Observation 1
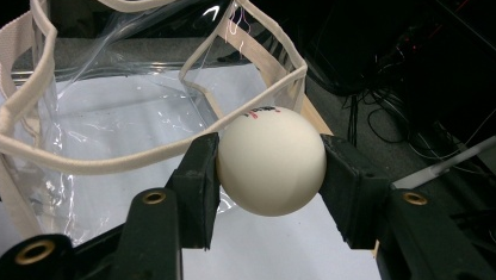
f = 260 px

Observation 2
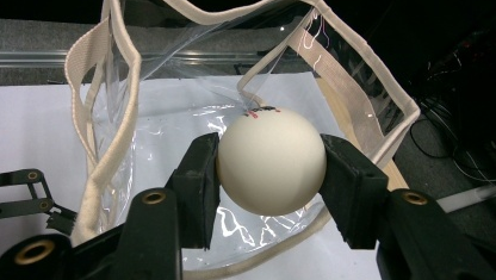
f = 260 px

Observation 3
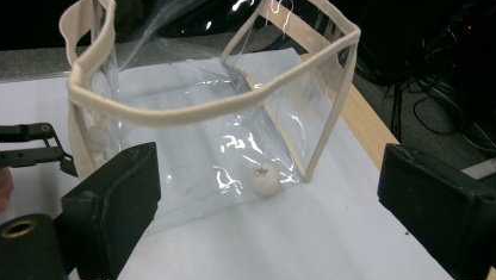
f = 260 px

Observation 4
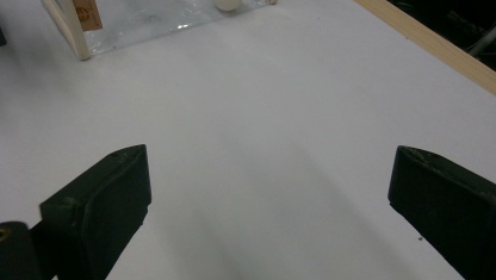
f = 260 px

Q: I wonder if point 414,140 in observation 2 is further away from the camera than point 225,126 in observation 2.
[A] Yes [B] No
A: A
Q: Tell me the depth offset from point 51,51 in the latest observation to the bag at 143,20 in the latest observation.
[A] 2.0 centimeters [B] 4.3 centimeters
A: B
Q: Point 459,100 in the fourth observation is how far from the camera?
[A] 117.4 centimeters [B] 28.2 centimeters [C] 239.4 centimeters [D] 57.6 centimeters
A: B
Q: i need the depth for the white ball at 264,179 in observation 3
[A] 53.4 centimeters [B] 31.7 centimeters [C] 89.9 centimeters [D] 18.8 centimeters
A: B
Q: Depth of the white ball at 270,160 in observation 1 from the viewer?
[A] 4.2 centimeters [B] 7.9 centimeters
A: B
